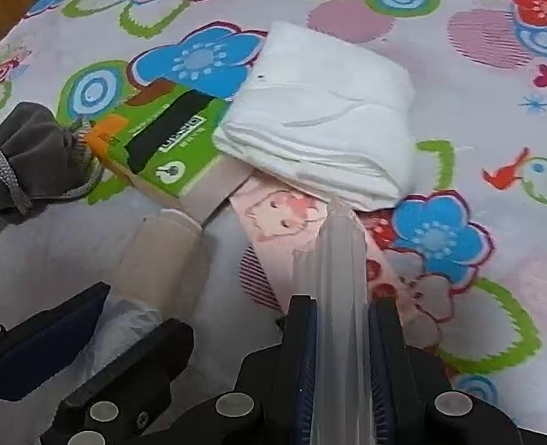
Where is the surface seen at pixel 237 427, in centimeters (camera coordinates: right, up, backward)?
(-0.7, -3.5, -7.7)

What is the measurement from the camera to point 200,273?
0.608 feet

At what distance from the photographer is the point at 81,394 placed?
0.347 feet

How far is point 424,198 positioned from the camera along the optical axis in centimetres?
18.7

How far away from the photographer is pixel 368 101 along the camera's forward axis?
18.1 centimetres

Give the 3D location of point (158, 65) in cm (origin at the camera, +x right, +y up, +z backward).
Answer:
(-7.0, 9.2, -26.9)

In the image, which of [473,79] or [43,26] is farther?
[43,26]

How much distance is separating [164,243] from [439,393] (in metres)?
0.104

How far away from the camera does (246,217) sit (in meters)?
0.186

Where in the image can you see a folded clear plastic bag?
[339, 281]

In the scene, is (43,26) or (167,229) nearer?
(167,229)

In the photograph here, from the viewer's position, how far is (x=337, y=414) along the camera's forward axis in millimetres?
106

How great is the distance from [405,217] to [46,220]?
6.54 inches

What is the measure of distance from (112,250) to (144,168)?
0.040 m

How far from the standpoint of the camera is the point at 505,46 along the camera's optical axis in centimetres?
23.7

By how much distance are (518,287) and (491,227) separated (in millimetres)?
28

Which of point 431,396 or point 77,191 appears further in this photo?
point 77,191

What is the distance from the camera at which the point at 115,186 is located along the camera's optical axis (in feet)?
0.720
